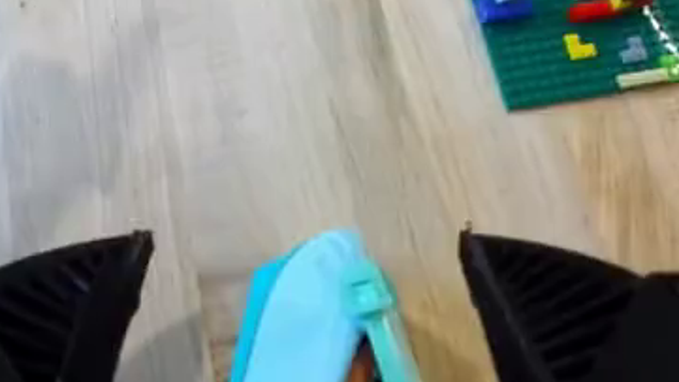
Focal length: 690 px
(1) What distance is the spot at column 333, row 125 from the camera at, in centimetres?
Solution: 39.7
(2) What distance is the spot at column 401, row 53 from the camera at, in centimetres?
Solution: 41.8
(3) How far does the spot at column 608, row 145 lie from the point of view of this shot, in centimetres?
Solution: 41.9
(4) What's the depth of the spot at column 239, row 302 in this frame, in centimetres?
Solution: 35.9
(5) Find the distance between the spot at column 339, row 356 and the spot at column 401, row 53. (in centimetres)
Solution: 21.8
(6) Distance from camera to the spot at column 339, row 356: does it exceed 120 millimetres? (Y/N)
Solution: Y
